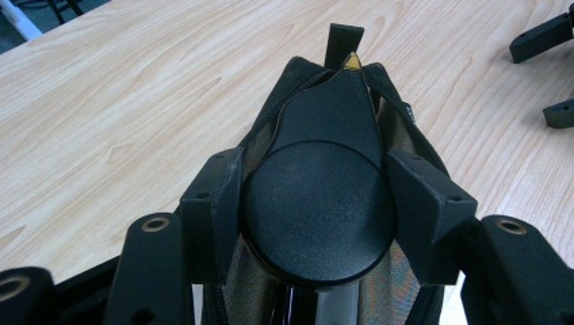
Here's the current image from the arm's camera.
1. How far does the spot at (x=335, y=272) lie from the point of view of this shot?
Somewhere near 0.082 m.
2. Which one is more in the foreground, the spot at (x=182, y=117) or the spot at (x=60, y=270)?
I'd say the spot at (x=60, y=270).
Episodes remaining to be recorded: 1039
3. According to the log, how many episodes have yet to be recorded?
1039 episodes
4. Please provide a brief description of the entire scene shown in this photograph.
The photograph looks down on a pale surface with a wood-grain pattern. Black gripper jaws enter from the lower edge on either side of a dark item that has a smooth, rounded black part and fabric-like sides. Further black parts are visible at the right edge, and a dark floor area appears in the upper left corner.
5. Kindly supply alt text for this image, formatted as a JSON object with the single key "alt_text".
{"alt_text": "Black gripper jaws on either side of a dark item with a rounded black part, above a pale wood-grain surface"}
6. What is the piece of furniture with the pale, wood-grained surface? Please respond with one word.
Table
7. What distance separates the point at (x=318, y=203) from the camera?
Approximately 0.091 m.
